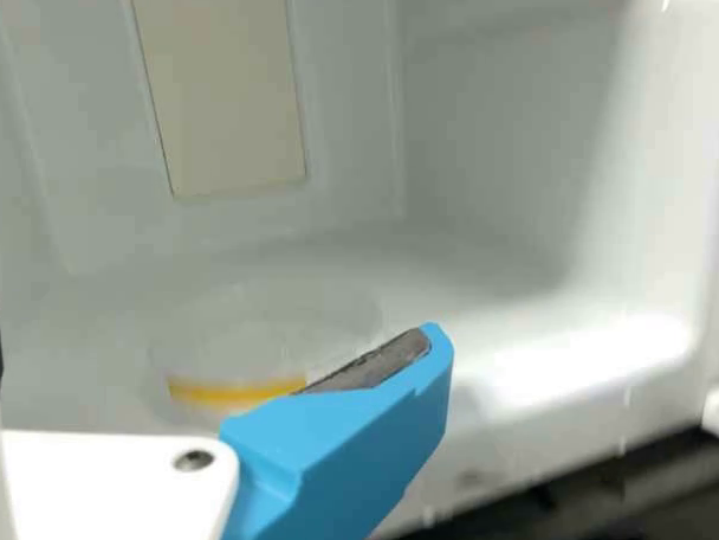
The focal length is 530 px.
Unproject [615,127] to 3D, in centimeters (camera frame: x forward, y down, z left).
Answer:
(24.2, -6.4, -11.6)

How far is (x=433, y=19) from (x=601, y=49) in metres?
0.15

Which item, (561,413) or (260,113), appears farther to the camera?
(260,113)

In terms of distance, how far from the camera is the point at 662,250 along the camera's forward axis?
0.747 feet

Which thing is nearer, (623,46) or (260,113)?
(623,46)

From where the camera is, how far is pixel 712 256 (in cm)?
21.0

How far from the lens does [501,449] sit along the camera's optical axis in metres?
0.19

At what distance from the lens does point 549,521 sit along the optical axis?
0.639ft

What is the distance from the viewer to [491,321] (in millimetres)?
250

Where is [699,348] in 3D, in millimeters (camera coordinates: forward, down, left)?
(212, 31, -135)

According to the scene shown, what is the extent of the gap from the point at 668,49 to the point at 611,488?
0.17 m

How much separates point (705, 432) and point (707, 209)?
9.3 centimetres

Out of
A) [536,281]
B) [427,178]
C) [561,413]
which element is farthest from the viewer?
[427,178]

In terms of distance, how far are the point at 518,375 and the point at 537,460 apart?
0.03 metres

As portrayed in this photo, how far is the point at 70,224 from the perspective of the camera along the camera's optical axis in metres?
0.35

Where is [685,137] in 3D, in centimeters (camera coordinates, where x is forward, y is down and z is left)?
(21.0, -5.2, -12.8)

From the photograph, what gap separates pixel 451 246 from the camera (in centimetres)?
35.4

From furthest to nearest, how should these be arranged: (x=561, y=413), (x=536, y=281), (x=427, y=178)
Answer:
(x=427, y=178)
(x=536, y=281)
(x=561, y=413)

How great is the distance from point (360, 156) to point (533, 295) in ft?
0.61

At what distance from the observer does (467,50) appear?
13.31 inches

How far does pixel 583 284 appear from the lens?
0.27 m

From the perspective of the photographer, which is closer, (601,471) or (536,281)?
(601,471)

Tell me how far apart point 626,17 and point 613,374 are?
0.492ft
